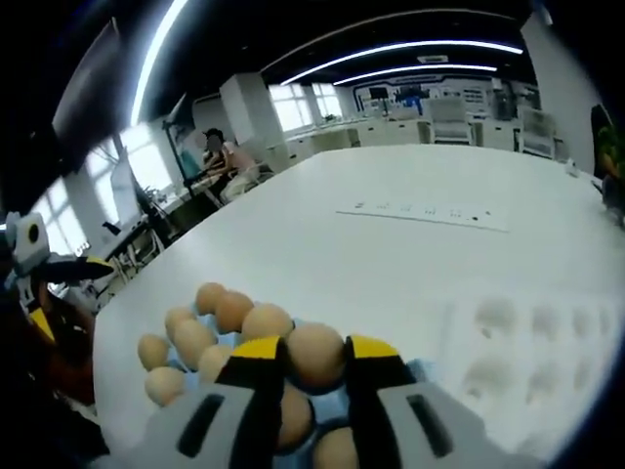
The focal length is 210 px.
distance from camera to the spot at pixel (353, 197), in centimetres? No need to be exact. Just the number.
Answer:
40
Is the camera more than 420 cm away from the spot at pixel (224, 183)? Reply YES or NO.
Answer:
NO
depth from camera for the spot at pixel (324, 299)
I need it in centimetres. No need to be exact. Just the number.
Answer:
21
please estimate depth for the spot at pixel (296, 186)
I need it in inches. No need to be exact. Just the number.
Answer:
23
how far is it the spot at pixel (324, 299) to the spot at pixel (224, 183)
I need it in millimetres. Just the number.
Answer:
2298
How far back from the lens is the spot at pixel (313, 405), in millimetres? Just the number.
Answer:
88
